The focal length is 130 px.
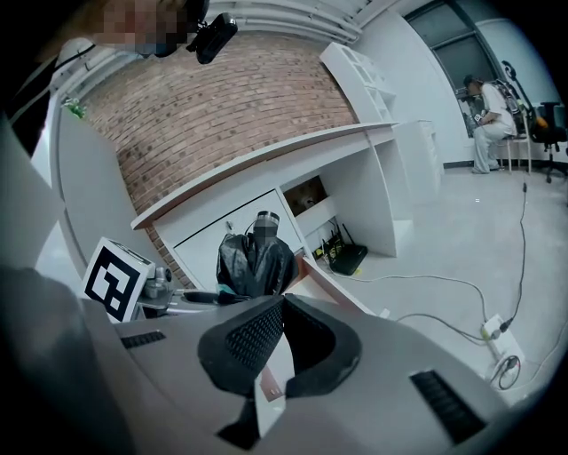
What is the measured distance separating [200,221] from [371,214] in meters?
0.797

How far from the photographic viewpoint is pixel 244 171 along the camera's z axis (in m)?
0.309

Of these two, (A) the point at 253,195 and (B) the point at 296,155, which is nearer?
(A) the point at 253,195

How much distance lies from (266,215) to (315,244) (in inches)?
33.12

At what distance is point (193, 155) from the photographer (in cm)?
68.7

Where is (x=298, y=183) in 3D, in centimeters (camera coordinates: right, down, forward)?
(8.5, -28.6, 80.4)

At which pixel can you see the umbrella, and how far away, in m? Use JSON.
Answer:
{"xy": [256, 259], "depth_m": 0.161}

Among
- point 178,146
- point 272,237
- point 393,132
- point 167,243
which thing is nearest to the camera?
point 272,237

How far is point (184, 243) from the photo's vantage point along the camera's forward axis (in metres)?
0.278

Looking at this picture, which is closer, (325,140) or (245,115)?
(325,140)

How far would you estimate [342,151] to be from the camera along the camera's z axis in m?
0.433

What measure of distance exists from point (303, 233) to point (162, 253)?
0.925 meters

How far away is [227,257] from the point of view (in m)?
0.149

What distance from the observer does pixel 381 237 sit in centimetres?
69.3

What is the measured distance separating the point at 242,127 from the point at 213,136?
0.208 meters

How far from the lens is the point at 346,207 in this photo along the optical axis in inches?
32.15

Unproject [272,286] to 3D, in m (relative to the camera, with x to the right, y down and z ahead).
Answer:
(-0.016, 0.076, 0.172)

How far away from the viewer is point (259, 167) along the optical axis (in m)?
0.322
